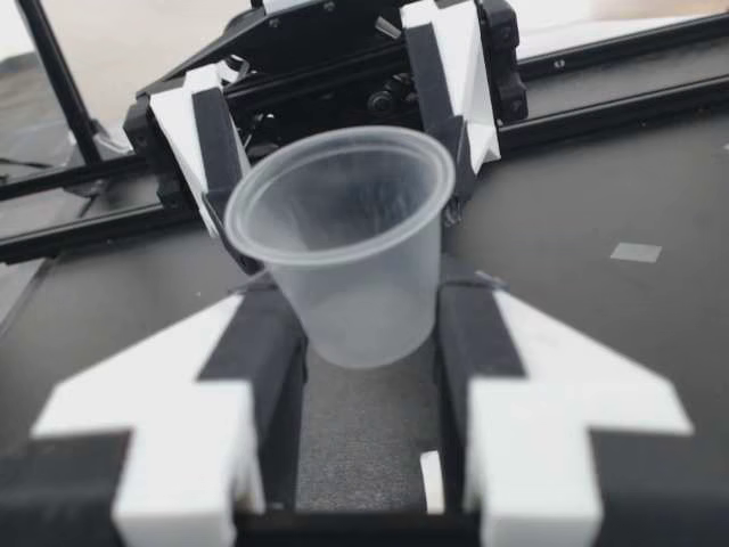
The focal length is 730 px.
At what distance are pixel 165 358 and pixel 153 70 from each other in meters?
0.835

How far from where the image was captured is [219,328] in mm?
87

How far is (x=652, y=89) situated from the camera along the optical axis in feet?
2.197

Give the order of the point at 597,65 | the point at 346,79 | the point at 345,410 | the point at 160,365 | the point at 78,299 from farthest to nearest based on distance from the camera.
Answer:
the point at 597,65
the point at 78,299
the point at 345,410
the point at 346,79
the point at 160,365

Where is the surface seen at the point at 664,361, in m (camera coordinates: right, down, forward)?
(0.153, 0.039, 0.365)

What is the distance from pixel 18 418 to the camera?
1.480ft

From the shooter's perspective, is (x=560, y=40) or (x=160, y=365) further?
(x=560, y=40)

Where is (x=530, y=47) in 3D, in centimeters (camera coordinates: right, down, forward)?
(19.5, -27.4, 83.8)

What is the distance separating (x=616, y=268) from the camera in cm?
44.4

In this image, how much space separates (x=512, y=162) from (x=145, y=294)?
0.318 meters

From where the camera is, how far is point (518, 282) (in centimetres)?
45.6

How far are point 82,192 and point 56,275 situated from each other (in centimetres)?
21.3

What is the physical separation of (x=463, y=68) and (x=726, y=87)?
49.5 centimetres

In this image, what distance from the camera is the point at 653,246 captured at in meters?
0.456

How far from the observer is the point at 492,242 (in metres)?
0.505

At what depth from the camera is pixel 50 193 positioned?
84.0 cm

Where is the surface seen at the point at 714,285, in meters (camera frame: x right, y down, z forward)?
(0.199, 0.001, 0.408)

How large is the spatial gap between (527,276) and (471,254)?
50mm

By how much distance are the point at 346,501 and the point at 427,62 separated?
206mm

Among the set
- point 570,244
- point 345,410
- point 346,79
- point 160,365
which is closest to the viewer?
point 160,365

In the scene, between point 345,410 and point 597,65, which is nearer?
point 345,410

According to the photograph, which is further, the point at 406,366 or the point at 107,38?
the point at 107,38

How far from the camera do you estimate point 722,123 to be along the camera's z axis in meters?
0.583
